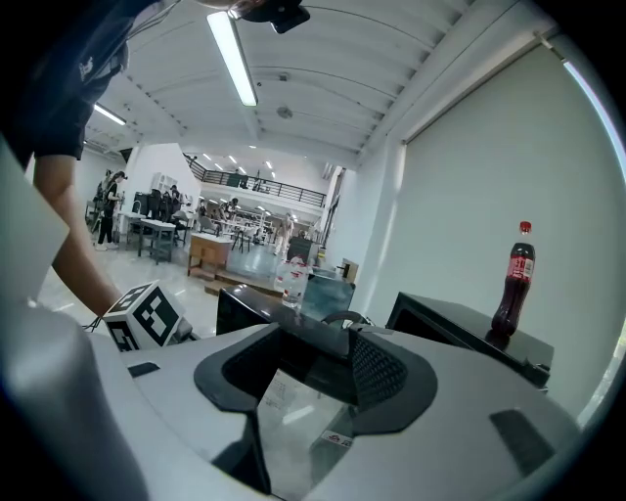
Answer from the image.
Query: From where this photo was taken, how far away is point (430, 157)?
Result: roughly 921 millimetres
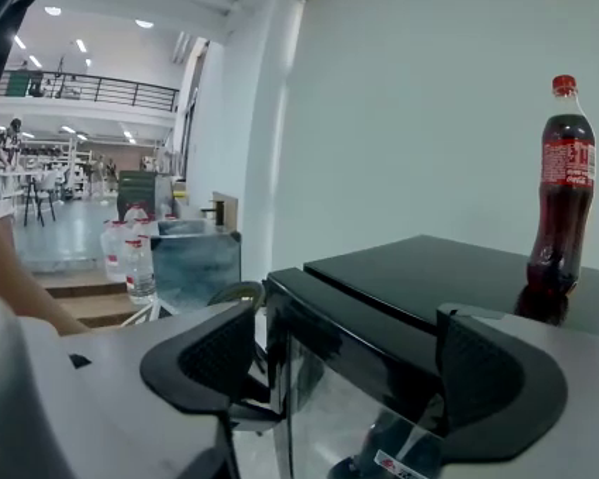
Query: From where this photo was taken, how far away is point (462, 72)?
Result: roughly 410 millimetres
